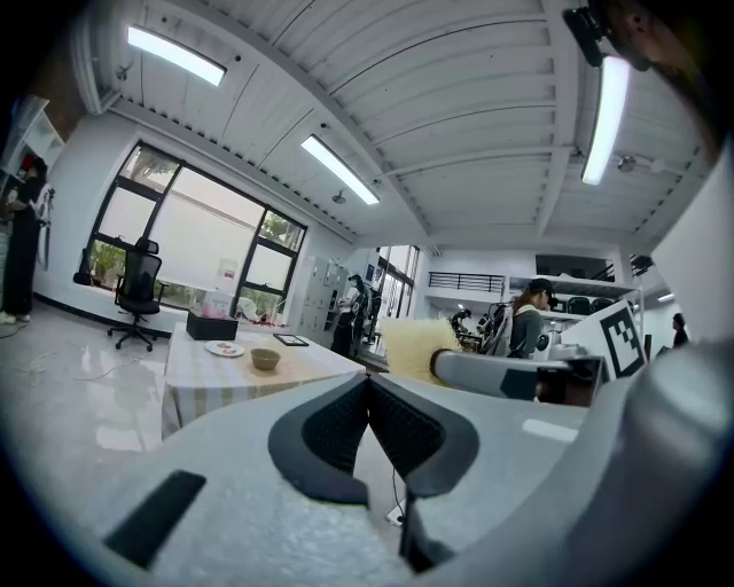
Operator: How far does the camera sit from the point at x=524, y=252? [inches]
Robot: The z-distance from the camera to the point at x=524, y=252 is 136.2 inches.
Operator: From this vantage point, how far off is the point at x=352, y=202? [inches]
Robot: The distance from the camera to the point at x=352, y=202 is 120.6 inches.
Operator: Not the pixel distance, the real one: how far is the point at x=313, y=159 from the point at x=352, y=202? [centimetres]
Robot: The distance of the point at x=313, y=159 from the point at x=352, y=202 is about 109.4 centimetres.
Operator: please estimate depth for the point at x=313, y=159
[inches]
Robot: The range from the camera to the point at x=313, y=159 is 83.7 inches.
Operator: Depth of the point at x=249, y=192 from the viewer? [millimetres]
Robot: The z-distance from the camera to the point at x=249, y=192 is 2588 millimetres.
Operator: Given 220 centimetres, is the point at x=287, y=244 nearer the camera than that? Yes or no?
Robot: no
